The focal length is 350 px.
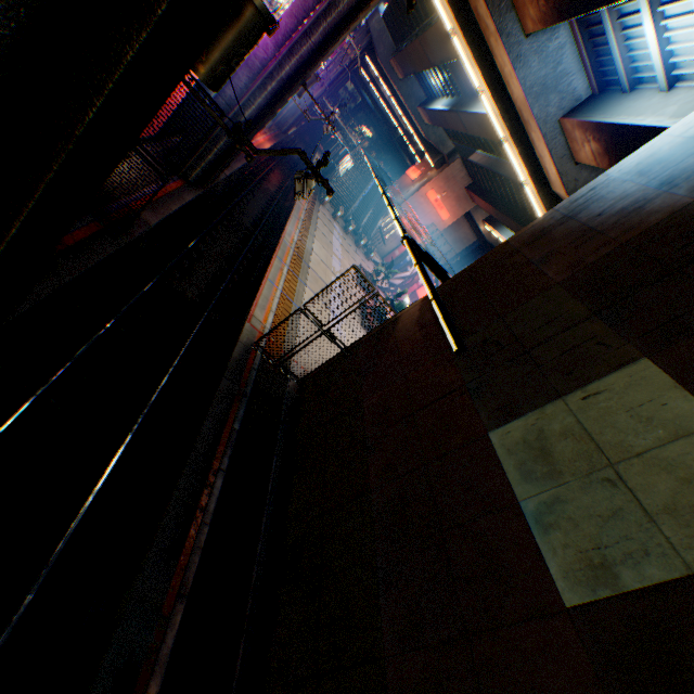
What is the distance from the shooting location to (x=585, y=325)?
7.21 meters

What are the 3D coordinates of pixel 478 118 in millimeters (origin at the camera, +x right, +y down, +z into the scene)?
(8780, -15212, 23125)

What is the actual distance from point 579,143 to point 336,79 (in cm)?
3584

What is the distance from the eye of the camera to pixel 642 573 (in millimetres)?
4387

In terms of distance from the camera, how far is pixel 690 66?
9.85m

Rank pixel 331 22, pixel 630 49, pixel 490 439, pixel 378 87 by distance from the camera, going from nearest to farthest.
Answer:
pixel 490 439, pixel 630 49, pixel 331 22, pixel 378 87

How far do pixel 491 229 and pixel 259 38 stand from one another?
45.2m

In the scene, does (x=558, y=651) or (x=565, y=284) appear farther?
(x=565, y=284)

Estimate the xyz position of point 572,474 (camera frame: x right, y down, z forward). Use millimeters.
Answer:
(3640, 2061, 5613)

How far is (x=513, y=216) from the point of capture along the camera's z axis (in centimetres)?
3306

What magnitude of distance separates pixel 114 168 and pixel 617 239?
10.2m

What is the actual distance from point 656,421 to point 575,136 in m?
13.7

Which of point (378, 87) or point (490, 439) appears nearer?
point (490, 439)

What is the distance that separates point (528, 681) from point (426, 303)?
935 centimetres

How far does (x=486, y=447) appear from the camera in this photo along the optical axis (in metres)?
6.91

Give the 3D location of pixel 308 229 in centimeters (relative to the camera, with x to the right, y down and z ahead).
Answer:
(-309, -945, 2788)

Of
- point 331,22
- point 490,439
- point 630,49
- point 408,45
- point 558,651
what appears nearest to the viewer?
point 558,651

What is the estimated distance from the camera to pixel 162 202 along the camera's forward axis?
13.4m

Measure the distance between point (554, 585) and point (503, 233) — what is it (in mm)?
44251

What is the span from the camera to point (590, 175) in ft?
50.7

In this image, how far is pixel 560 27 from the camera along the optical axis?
12.6 metres

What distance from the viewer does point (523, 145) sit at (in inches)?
630

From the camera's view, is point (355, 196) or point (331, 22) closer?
point (331, 22)
